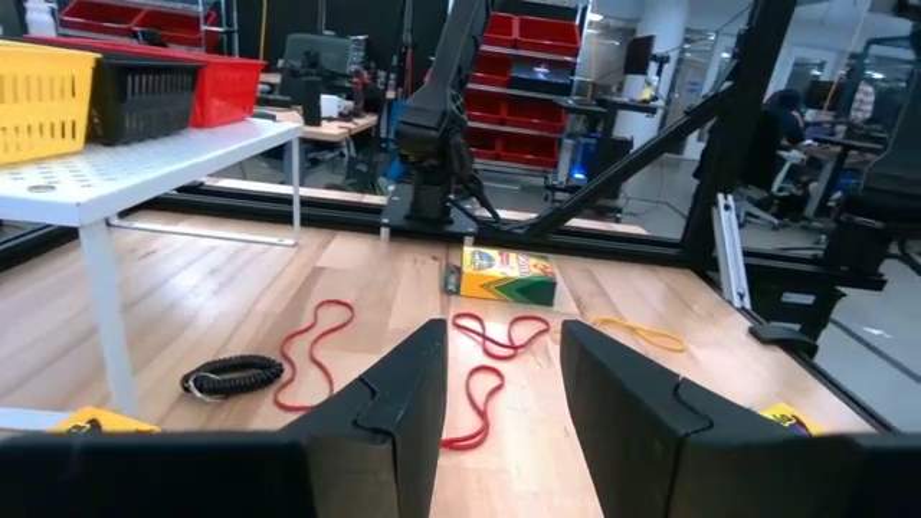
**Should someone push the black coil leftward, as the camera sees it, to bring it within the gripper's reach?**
no

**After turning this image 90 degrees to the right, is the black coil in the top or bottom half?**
top

